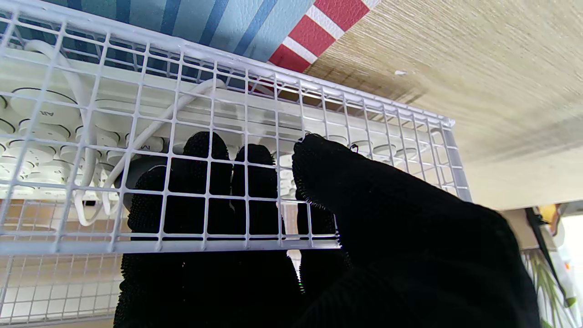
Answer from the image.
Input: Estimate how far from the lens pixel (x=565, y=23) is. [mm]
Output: 122
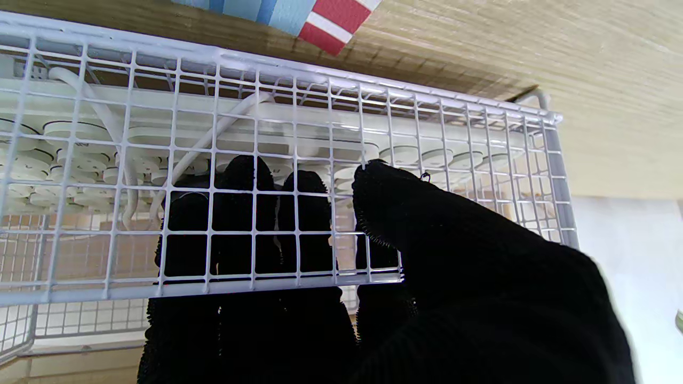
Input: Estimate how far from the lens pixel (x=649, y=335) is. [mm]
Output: 483
